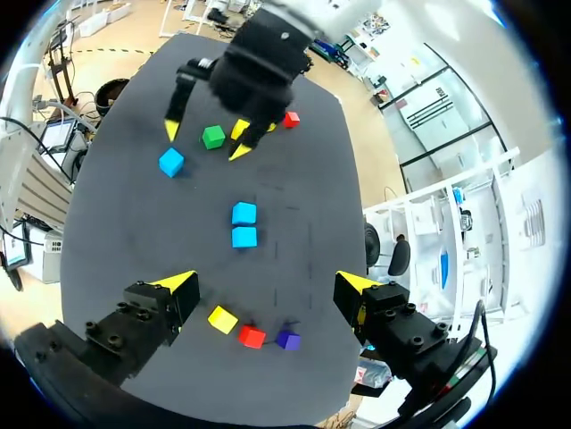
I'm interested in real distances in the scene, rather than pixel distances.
> how far point column 152, row 94 from point column 252, row 365
Close to 0.572 m.
> how far the purple cube at pixel column 287, row 339 from point column 270, row 233
Close to 0.199 m.
> how far point column 260, row 173 from point column 182, row 161
Close to 0.155 m.
> how far point column 386, row 151 from point column 358, row 129
Close to 0.862 m.
> Okay, point column 358, row 129 versus the purple cube at pixel column 287, row 339: which one's closer to the camera?
The closer one is the purple cube at pixel column 287, row 339.
> I'd like the distance from the camera to point column 182, row 161.
0.269 m or so.
